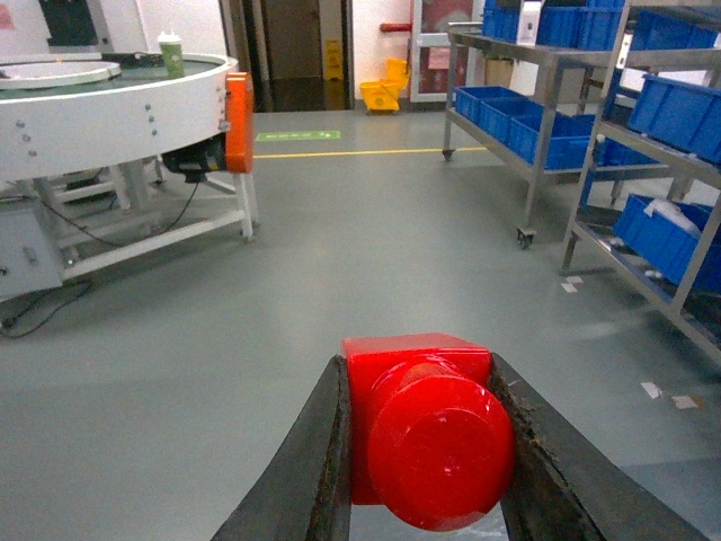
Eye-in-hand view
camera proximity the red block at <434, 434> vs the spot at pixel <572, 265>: red block at <434, 434>
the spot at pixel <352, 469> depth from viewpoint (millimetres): 67
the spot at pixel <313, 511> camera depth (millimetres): 61
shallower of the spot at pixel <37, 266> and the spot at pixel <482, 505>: spot at pixel <482, 505>
